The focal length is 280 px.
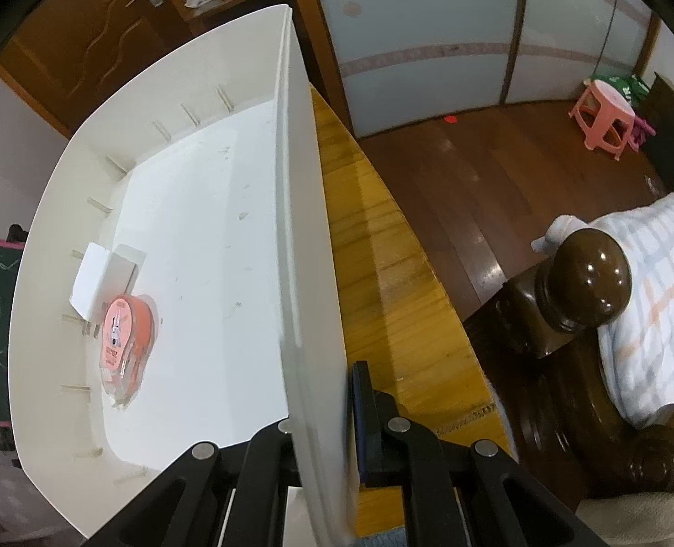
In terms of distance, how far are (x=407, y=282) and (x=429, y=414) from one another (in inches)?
2.57

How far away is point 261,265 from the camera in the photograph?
15.7cm

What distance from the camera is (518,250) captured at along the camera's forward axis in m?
0.779

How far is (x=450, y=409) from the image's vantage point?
0.112 metres

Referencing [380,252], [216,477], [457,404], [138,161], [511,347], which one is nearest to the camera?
[216,477]

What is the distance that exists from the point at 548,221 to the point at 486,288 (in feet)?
1.281

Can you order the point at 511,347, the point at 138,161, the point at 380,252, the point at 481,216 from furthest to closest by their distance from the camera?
the point at 481,216 > the point at 511,347 > the point at 138,161 > the point at 380,252

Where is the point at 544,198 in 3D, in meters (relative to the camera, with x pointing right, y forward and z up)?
(0.767, 0.820, 0.300)

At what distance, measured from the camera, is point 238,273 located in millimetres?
159

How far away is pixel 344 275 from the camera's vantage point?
143mm

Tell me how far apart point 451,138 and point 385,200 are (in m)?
1.055

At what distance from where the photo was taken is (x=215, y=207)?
182mm

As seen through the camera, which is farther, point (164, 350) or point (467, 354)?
point (164, 350)

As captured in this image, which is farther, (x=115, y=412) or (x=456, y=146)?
(x=456, y=146)

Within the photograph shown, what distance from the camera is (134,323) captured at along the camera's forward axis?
148 mm

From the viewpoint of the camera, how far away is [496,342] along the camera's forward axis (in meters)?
0.412

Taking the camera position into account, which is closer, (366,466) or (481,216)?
(366,466)

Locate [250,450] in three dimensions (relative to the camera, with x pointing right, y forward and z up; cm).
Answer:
(-2.5, 6.6, -5.0)

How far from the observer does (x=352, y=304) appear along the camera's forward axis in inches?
5.42

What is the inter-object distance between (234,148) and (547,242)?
0.417m

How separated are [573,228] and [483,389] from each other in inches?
12.24

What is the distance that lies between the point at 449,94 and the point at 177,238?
116.7 cm

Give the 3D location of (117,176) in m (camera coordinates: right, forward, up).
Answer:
(-0.247, 0.233, 0.116)
